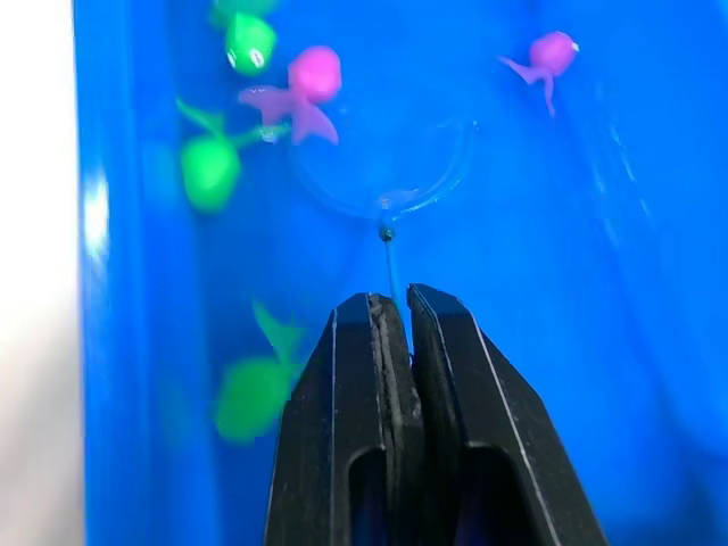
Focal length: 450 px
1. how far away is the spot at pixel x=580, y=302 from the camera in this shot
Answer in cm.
It's roughly 16.4 cm from the lens.
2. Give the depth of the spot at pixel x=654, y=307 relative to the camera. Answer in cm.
Roughly 16.3 cm from the viewpoint.
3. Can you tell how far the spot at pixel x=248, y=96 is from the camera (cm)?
Depth: 15.8 cm.
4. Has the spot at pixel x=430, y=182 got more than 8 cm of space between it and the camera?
Yes
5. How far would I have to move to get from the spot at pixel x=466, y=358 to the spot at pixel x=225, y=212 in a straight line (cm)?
My estimate is 10.8 cm.
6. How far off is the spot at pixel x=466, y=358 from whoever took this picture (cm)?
6.6 cm or so.
